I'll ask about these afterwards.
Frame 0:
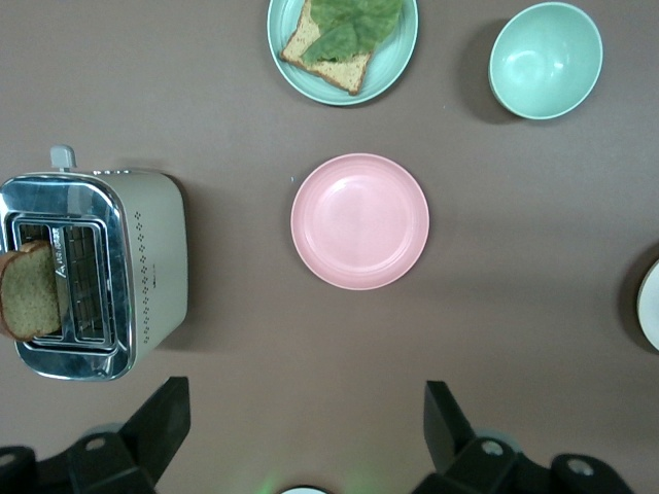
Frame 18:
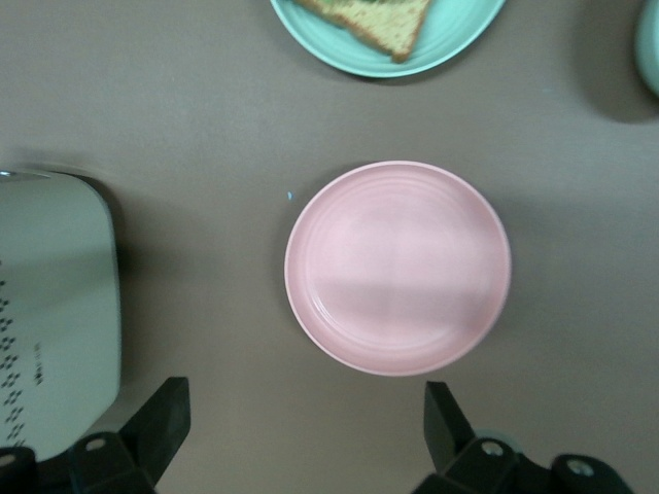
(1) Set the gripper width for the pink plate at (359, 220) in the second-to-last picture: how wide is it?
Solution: roughly 202 millimeters
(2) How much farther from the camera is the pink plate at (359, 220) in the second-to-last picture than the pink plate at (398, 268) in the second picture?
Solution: 220 millimeters
